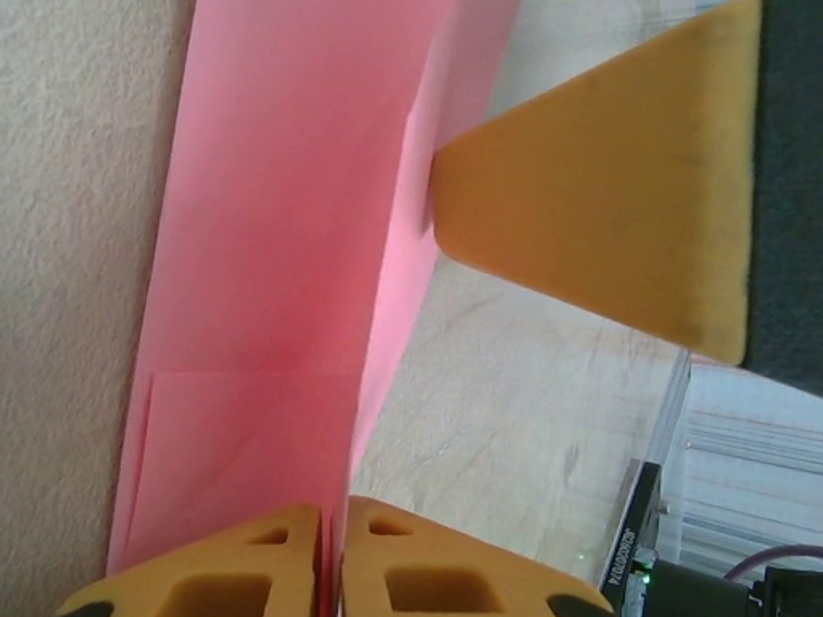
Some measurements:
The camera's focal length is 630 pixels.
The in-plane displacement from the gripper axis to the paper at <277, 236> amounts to 0.7 cm to the left and 3.8 cm up.
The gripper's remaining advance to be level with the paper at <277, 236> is 2.2 cm.
